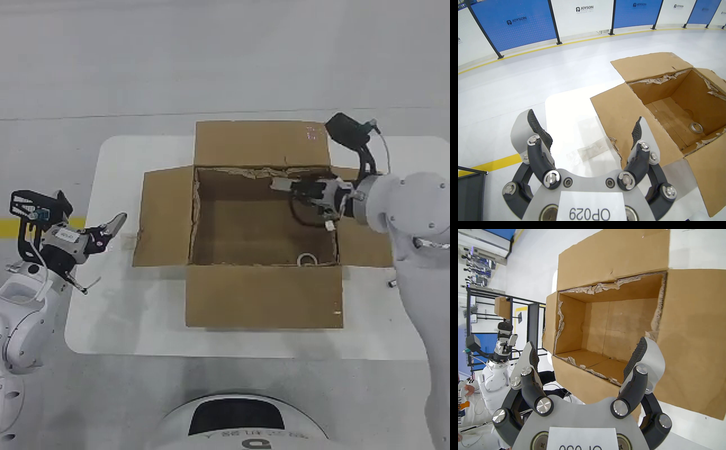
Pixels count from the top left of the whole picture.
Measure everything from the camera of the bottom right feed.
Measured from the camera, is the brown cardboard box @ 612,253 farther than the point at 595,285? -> no
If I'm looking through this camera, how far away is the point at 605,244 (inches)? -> around 8.2 inches
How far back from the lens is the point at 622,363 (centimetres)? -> around 36.6 centimetres
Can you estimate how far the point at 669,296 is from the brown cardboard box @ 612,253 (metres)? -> around 0.145 metres
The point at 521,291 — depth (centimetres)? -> around 240.1 centimetres
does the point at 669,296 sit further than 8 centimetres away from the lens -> yes
